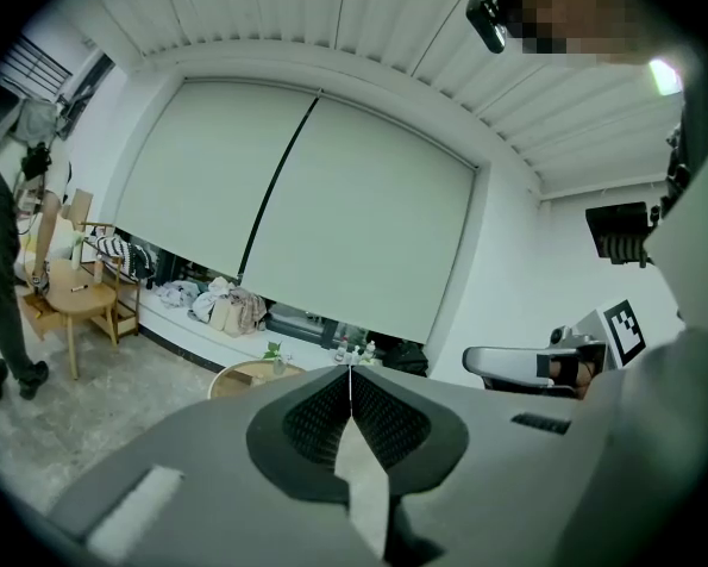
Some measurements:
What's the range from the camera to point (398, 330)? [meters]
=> 1.592 meters
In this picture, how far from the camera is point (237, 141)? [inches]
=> 45.5 inches
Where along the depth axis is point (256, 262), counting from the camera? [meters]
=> 1.330 meters
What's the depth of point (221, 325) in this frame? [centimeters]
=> 110.9 centimeters
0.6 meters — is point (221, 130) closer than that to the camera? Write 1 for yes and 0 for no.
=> 0
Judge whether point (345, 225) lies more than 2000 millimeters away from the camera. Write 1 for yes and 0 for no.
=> 0
